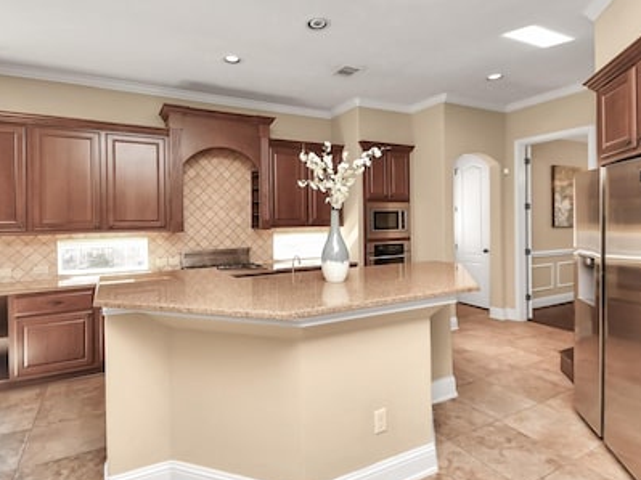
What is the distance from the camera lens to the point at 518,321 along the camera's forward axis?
5.36 m

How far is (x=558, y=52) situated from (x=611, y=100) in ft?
4.67

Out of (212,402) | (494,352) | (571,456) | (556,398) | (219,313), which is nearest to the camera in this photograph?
(219,313)

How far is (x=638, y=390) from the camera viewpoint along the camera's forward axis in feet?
7.00

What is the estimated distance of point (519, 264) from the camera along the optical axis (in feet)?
17.5

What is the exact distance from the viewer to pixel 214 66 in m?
3.70

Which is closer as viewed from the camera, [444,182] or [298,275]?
[298,275]

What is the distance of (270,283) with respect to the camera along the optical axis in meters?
2.35

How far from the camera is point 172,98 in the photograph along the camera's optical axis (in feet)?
14.1

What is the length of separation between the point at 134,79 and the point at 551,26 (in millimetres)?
3847

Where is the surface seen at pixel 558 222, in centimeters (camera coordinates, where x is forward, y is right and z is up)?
(607, 351, 29)

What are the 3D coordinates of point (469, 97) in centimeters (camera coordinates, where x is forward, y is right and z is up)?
(495, 185, 180)

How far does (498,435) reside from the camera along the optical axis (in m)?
2.69

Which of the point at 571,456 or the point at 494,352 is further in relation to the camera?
the point at 494,352

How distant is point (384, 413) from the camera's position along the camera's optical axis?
216cm

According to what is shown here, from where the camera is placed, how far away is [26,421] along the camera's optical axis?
9.39 feet

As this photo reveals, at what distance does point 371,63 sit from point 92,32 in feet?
7.93

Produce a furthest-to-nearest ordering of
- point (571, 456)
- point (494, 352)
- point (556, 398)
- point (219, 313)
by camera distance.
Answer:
point (494, 352)
point (556, 398)
point (571, 456)
point (219, 313)

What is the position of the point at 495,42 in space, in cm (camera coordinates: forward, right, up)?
(337, 149, 170)

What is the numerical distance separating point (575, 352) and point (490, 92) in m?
3.17

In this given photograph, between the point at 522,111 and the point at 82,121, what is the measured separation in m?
5.16

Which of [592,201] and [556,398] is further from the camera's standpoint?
[556,398]

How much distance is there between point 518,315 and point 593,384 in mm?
2867
